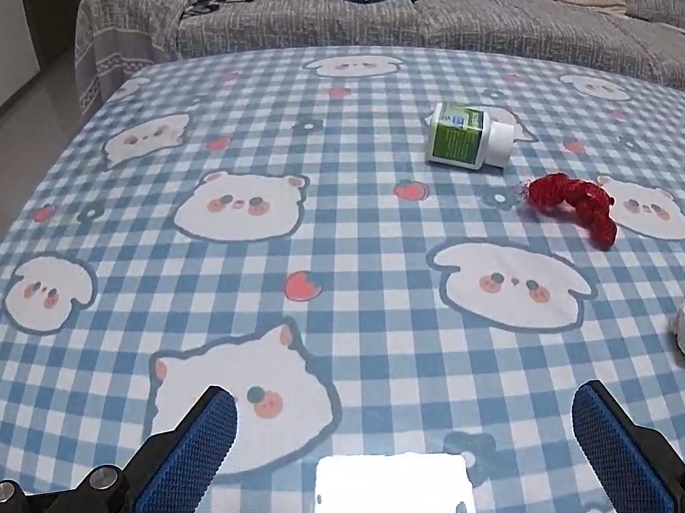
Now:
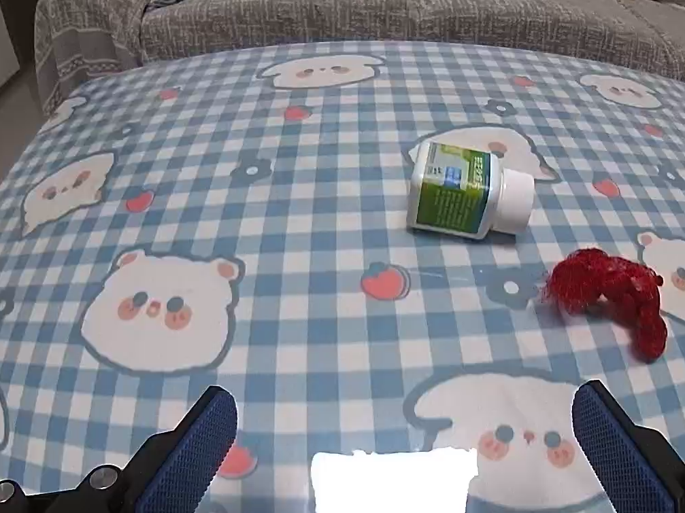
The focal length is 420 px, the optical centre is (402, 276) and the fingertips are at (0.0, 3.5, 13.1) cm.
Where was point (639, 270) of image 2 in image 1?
[593, 187]
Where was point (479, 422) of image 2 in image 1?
[480, 269]
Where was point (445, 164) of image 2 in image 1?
[453, 114]
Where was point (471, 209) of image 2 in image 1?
[470, 144]
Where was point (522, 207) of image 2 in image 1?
[506, 146]
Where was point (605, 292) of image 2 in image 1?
[566, 198]
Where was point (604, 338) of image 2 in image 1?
[569, 232]
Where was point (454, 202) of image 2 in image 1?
[459, 138]
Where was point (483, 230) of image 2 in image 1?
[479, 161]
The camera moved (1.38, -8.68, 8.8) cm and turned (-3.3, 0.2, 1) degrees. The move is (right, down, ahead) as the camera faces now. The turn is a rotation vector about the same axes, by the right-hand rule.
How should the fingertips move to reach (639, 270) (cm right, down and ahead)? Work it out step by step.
Match in image 1: (593, 187)
Lens distortion: too large to triangulate
Depth by eye ≈ 20.5 cm
Right of the camera ≈ 13.0 cm
Down from the camera ≈ -0.3 cm
From the fingertips = (right, down, depth) − fingertips = (13.0, -0.3, 20.5) − (0.0, 3.5, 13.1) = (13.0, -3.8, 7.4) cm
Is that point where the fingertips would close? no
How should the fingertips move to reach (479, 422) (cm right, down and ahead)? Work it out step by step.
Match in image 1: (480, 269)
Lens distortion: small
With the camera's turn undone = (480, 269) rotated by (3.3, -0.2, -1) degrees = (478, 243)
Parallax in y = 243 − 422 = -179 px
Pixels from centre = 243 − 276 = -33 px
Depth = (focal length × move down − pixels from centre × move ahead) / parallax = (420 × (-8.68) − (-33) × 8.8) / (-179) = (-3645.6 − (-290.4)) / (-179) = -3355.2 / (-179) = 18.7 cm
Right of the camera ≈ 3.7 cm
Down from the camera ≈ 6.9 cm
From the fingertips = (right, down, depth) − fingertips = (3.7, 6.9, 18.7) − (0.0, 3.5, 13.1) = (3.7, 3.4, 5.6) cm
Is that point where the fingertips would close? no
